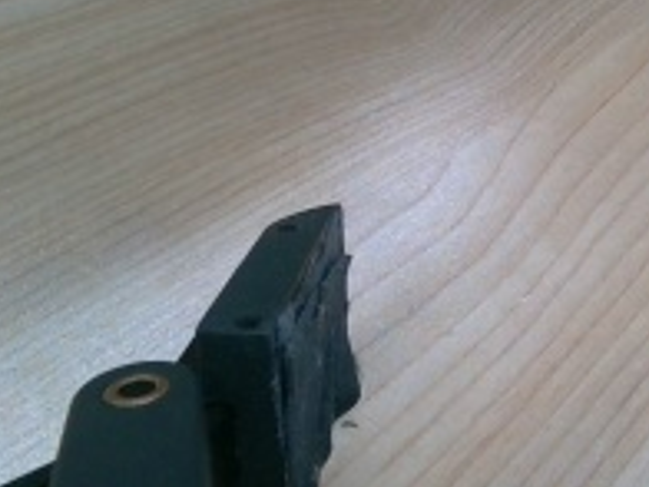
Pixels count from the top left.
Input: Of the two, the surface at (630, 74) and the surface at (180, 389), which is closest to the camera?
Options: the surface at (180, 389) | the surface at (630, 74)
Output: the surface at (180, 389)
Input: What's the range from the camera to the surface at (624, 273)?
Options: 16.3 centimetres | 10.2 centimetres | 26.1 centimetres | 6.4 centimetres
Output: 16.3 centimetres
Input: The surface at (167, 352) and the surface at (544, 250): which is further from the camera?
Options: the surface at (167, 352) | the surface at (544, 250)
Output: the surface at (544, 250)
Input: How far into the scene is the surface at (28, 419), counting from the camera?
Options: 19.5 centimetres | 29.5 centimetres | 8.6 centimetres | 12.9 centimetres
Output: 12.9 centimetres
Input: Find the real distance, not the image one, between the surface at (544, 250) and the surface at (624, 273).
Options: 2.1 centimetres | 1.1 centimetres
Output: 2.1 centimetres
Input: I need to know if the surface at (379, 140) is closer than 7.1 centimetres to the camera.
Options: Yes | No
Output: No
